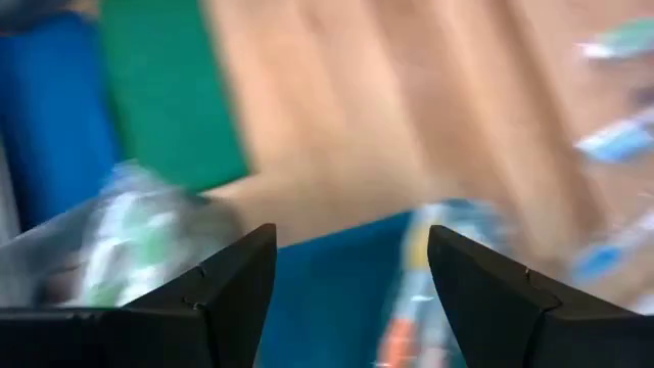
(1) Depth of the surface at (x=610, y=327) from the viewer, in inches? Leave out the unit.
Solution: 1.8
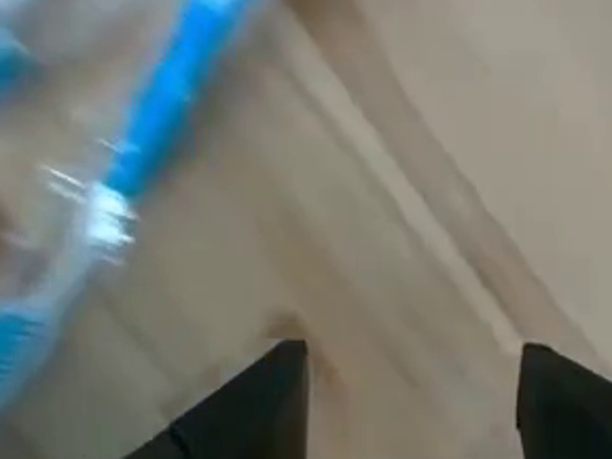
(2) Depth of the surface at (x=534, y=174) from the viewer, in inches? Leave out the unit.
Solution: 7.1
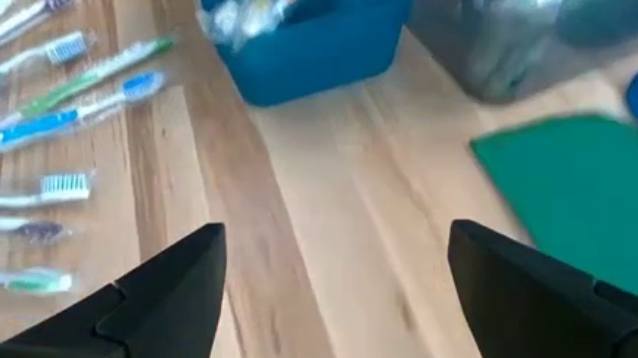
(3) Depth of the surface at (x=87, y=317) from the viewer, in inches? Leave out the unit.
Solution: 2.5
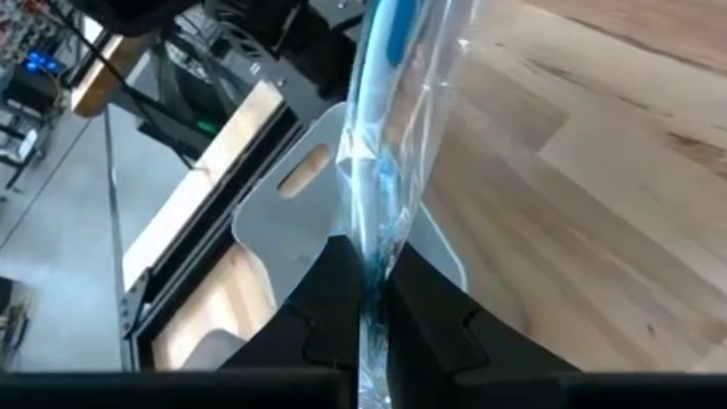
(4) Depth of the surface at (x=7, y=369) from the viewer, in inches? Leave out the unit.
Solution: 129.7
